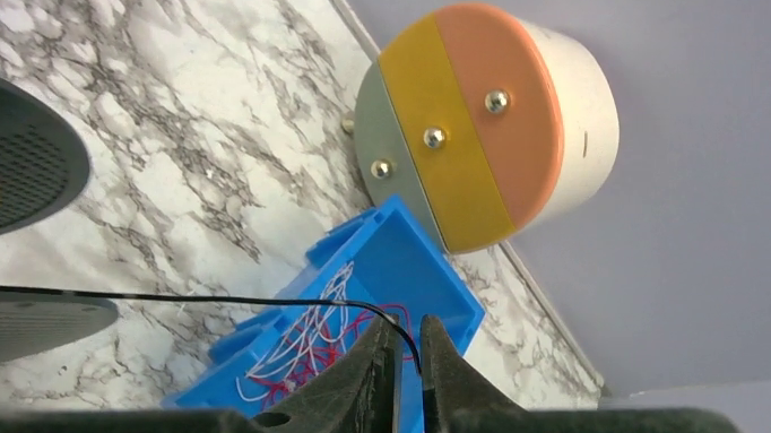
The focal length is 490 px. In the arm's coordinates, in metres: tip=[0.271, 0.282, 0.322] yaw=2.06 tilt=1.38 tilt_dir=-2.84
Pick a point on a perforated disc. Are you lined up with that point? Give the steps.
Perforated disc: at (3, 326)
Spot straight below the gripper: (124, 417)
Error right in the picture ≈ -0.091 m
Error up in the picture ≈ -0.005 m, ignoring height (the point only appears above the landing spot because of the viewpoint)
Picture right, in the arm's axes = (cos(yaw), sin(yaw)) = (cos(2.06), sin(2.06)) = (-0.470, 0.883)
Picture up, in the arm's axes = (-sin(yaw), cos(yaw)) = (-0.883, -0.470)
Move = error right × picture right + error up × picture up = -0.091 × (-0.470, 0.883) + (-0.005) × (-0.883, -0.470) = (0.047, -0.078) m
Goal = tip + move = (0.271, 0.282) + (0.047, -0.078) = (0.318, 0.204) m
Distance to move = √(0.047² + (-0.078)²) = 0.091 m
Lined up (within 0.02 m)? 0.091 ≥ 0.02, so no
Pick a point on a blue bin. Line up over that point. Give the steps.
Blue bin: at (403, 275)
Spot straight below the gripper: (124, 417)
Error right in the picture ≈ 0.205 m
Error up in the picture ≈ 0.150 m
Picture right, in the arm's axes = (cos(yaw), sin(yaw)) = (cos(2.06), sin(2.06)) = (-0.470, 0.883)
Picture up, in the arm's axes = (-sin(yaw), cos(yaw)) = (-0.883, -0.470)
Move = error right × picture right + error up × picture up = 0.205 × (-0.470, 0.883) + 0.150 × (-0.883, -0.470) = (-0.229, 0.111) m
Goal = tip + move = (0.271, 0.282) + (-0.229, 0.111) = (0.042, 0.393) m
Distance to move = √((-0.229)² + 0.111²) = 0.254 m
Lined up before the move (within 0.02 m)? 0.254 ≥ 0.02, so no
